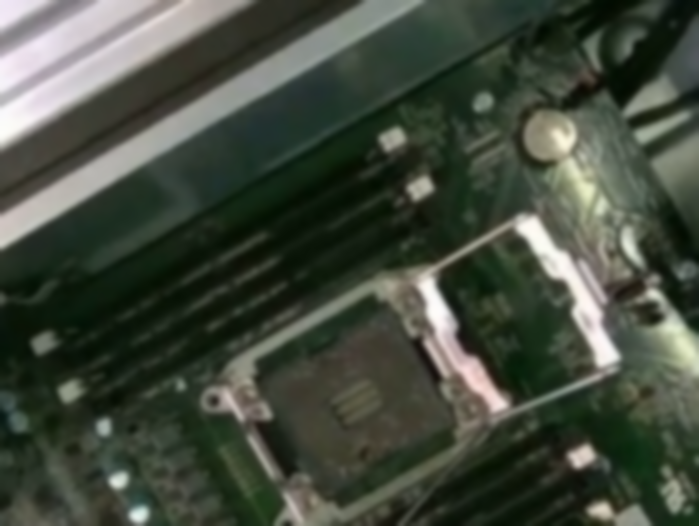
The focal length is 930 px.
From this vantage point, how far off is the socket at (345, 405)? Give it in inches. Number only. 13.9
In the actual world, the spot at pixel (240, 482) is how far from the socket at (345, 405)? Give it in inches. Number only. 2.0
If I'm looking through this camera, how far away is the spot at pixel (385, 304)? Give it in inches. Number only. 13.9
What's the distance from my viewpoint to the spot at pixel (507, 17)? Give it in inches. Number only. 12.7
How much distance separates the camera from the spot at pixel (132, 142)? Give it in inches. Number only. 8.1
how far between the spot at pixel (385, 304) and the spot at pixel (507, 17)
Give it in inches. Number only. 4.3
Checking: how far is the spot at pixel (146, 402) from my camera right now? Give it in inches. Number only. 13.8
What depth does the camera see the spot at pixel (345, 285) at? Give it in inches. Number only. 14.0
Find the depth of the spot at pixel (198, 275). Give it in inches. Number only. 13.9
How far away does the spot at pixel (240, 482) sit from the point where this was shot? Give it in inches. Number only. 13.8
